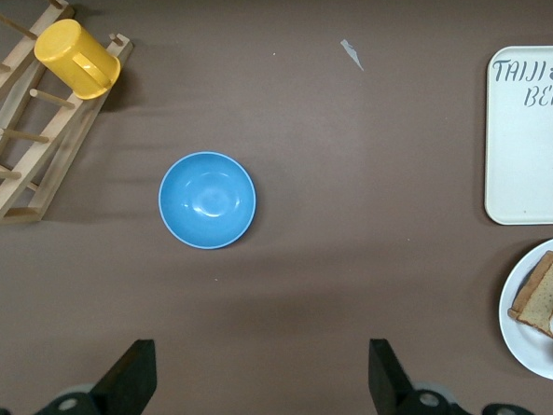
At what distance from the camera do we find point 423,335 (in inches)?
21.81

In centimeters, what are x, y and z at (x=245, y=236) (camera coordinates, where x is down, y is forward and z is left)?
(4.4, 55.3, 4.7)

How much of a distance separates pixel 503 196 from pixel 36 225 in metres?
0.715

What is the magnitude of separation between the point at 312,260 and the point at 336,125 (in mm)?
208

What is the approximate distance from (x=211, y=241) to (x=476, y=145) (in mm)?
421

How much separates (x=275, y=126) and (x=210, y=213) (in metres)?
0.162

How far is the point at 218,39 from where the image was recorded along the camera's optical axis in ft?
1.767

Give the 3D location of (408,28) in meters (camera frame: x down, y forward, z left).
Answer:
(-0.267, 0.531, -0.197)

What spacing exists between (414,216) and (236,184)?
0.274 metres

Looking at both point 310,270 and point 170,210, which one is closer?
point 170,210

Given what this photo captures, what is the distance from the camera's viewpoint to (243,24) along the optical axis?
537 millimetres

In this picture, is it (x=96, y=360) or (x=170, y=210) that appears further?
(x=96, y=360)

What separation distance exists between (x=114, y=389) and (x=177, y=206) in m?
0.420

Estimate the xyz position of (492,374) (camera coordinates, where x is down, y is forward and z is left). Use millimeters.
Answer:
(264, 555, -342)

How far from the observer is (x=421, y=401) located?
0.101 metres

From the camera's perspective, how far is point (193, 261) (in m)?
0.557

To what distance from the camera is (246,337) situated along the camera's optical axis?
0.561 m

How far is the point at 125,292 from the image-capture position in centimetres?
56.2

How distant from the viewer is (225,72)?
54.1cm

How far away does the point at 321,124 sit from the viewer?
0.541m

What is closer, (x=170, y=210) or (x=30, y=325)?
(x=170, y=210)
